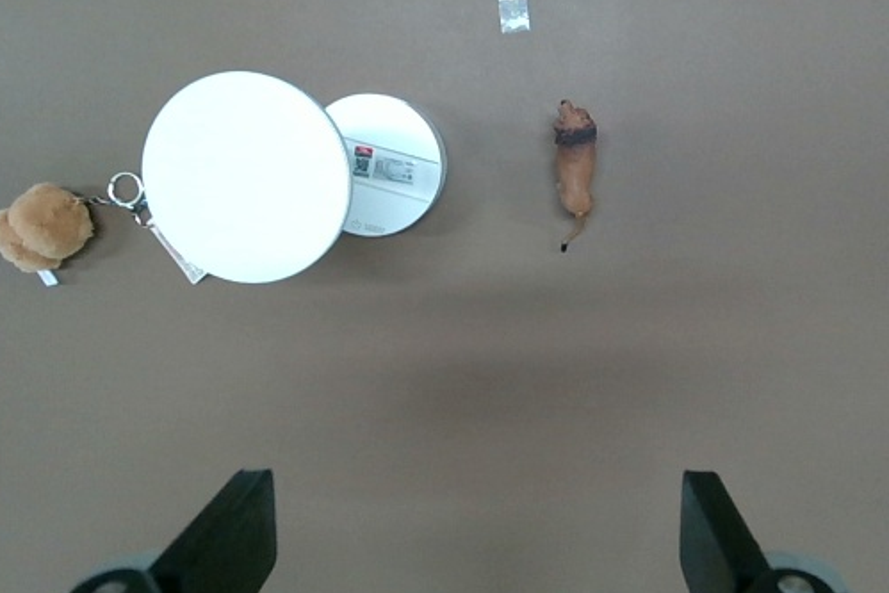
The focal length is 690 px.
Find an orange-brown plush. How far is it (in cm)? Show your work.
Pixel: (45, 227)
Edges: (3, 257), (80, 199)
Apparent size = √((80 - 3)² + (257 - 199)²) = 96 px
Physical size ≈ 7.9 cm
Distance = focal length × physical size / apparent size = 690 × 7.9 / 96 = 56.8 cm
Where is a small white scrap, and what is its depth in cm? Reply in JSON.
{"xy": [512, 6], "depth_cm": 57.9}
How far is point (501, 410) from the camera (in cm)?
63.2
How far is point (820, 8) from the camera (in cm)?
57.8
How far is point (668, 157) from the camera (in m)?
0.60
